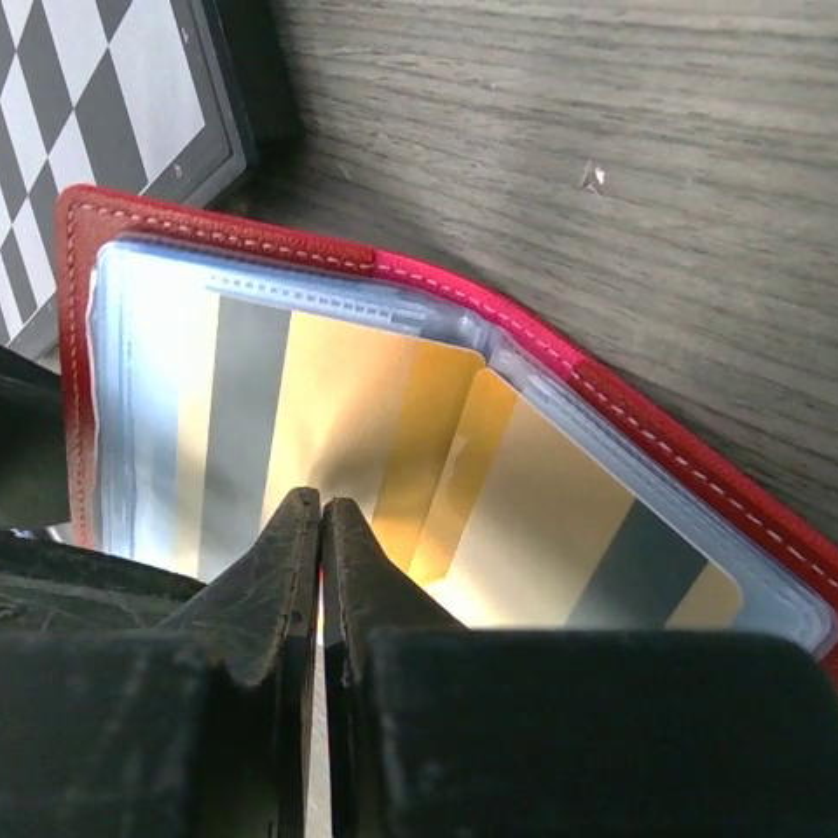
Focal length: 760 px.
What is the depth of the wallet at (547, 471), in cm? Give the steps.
True size ~ 12.9 cm
Opposite edges: (62, 361), (818, 533)
Size in the image = sqrt((818 - 62)**2 + (533 - 361)**2) = 775 px
Depth = focal length * true size / size in the image = 760 * 12.9 / 775 = 12.7 cm
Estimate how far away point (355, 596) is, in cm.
8.9
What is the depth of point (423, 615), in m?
0.084
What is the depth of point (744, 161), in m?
0.092
